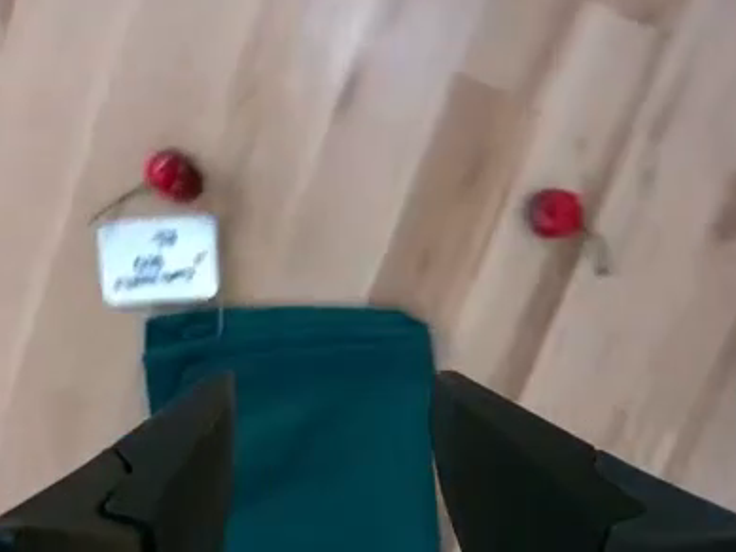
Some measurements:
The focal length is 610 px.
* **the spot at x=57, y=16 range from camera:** 23 cm.
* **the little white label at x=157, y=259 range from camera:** 25 cm.
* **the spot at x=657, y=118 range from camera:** 30 cm.
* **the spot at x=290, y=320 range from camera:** 26 cm.
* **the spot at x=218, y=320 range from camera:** 25 cm.
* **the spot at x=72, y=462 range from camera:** 26 cm.
